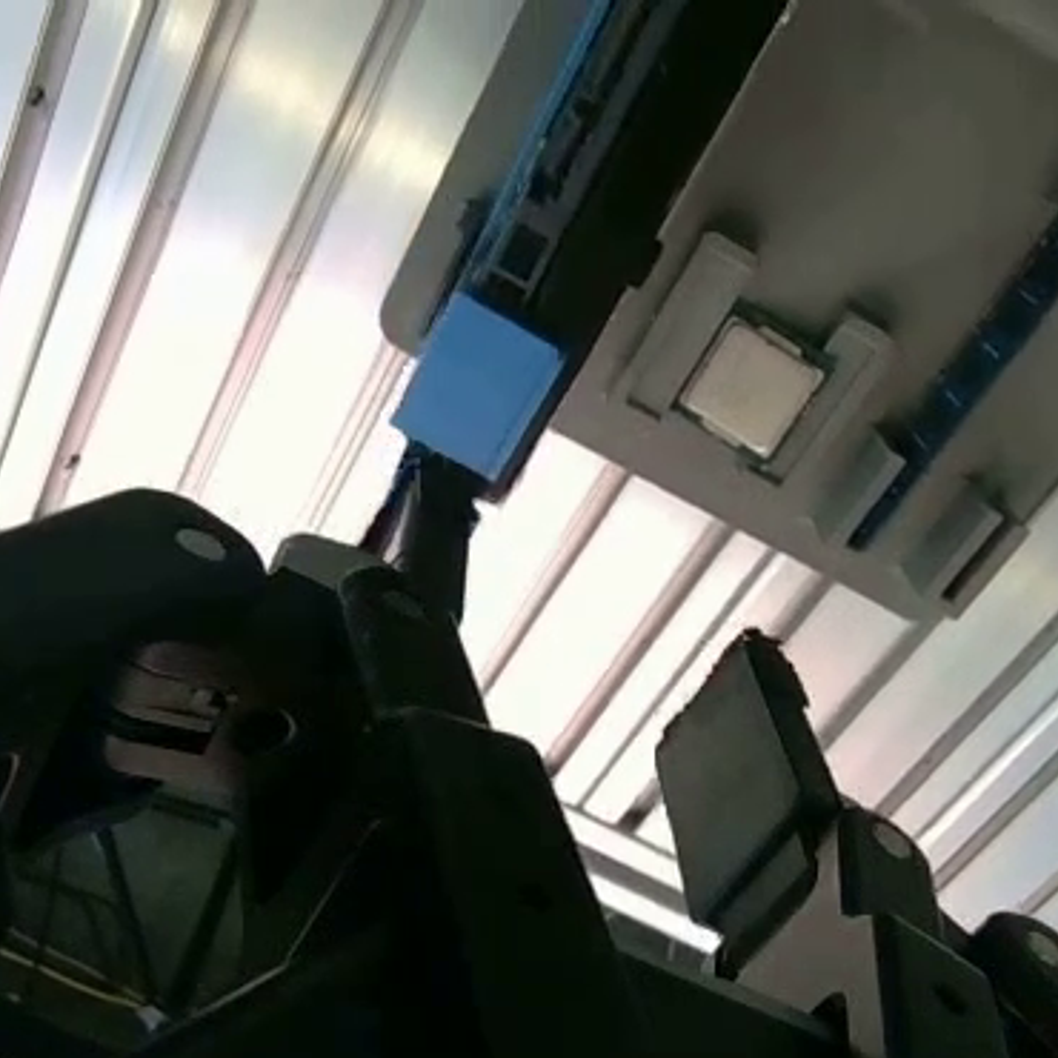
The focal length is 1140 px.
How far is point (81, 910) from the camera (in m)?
1.548
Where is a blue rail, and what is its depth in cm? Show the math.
Location: (476, 393)
Edge pixels: (439, 454), (519, 325)
Span in pixels = sqrt((519 - 439)^2 + (454 - 325)^2) = 152 px
Real span ≈ 2.6 cm
Distance = focal length * real span / span in pixels = 1140 * 2.6 / 152 = 19.5 cm
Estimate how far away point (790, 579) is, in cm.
38.5
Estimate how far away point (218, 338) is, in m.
0.351
